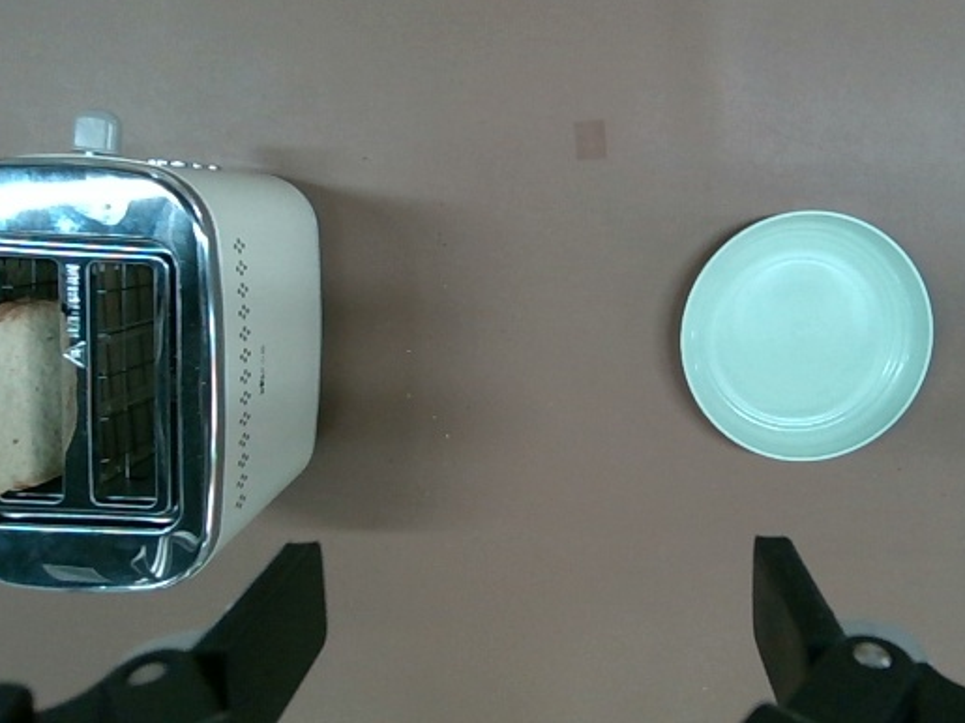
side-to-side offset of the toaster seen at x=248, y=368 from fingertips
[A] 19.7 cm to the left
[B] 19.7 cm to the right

[A]

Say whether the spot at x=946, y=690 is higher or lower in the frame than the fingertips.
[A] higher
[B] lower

[B]

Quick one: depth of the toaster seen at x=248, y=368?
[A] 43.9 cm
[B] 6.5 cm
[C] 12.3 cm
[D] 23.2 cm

[A]

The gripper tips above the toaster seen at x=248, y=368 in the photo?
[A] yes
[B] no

[B]

